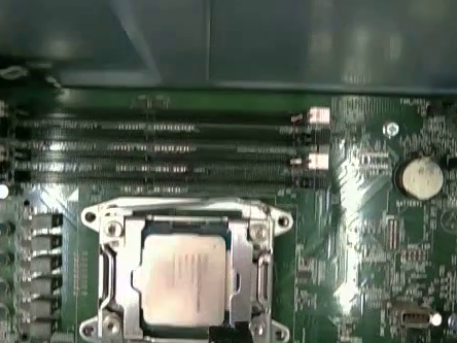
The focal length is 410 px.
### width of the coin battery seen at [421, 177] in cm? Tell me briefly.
Just about 2.3 centimeters.

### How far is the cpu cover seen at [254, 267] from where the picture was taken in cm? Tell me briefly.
Somewhere near 19.4 centimeters.

